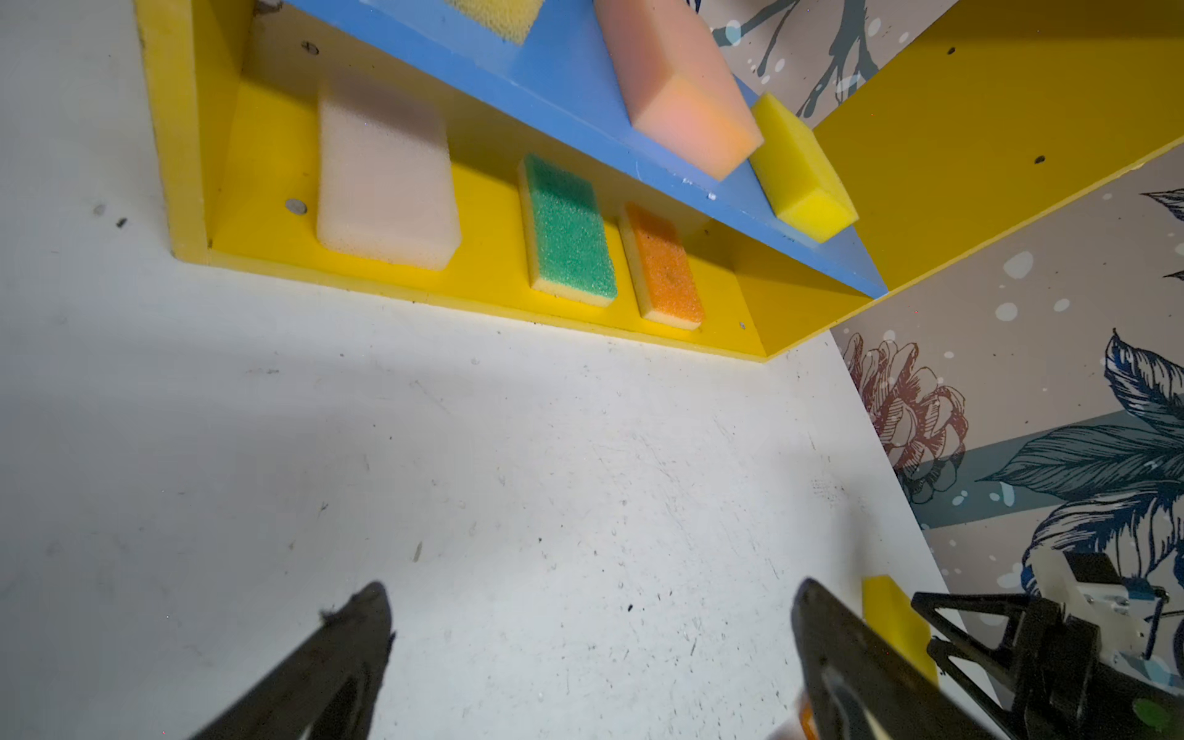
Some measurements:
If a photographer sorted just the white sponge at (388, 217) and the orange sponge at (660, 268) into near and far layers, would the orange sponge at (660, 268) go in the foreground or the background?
The background.
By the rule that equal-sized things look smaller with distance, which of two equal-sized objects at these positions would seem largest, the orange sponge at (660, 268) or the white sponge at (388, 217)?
The white sponge.
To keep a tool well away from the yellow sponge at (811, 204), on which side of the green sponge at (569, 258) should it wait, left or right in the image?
Left.
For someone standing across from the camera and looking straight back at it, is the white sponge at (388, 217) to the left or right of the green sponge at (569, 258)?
Right.
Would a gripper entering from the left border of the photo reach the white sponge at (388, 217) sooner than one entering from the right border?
Yes.
